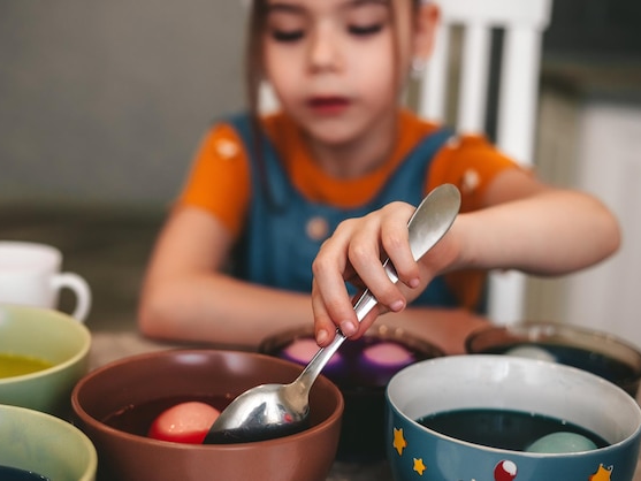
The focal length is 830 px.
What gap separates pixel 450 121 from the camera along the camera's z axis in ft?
4.77

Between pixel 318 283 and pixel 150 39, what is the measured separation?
3054 mm

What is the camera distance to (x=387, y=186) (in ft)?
3.93

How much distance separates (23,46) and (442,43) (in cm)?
256

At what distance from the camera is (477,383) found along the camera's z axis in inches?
21.7

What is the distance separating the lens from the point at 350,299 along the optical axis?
53cm

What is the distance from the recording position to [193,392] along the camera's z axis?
57 centimetres

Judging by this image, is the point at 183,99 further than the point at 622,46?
Yes

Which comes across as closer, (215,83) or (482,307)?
(482,307)

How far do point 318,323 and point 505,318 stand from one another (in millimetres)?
791

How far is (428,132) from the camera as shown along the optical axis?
1.24 meters

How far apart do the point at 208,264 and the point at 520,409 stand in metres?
0.62

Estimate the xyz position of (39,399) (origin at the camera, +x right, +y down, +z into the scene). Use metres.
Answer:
(-0.17, 0.10, 0.51)

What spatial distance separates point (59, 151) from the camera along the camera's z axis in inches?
139

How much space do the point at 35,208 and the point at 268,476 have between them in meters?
3.33

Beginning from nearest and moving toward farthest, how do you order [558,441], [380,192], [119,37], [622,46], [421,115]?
[558,441], [380,192], [421,115], [622,46], [119,37]

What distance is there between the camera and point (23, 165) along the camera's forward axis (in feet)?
11.7

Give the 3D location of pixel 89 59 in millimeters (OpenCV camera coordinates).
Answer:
(-960, -752, 3424)

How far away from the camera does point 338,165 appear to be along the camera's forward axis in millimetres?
1234

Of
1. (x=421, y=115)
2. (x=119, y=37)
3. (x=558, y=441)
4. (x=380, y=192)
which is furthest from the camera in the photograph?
(x=119, y=37)

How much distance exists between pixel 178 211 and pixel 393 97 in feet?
1.12

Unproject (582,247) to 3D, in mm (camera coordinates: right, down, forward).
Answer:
(253, 7, 804)
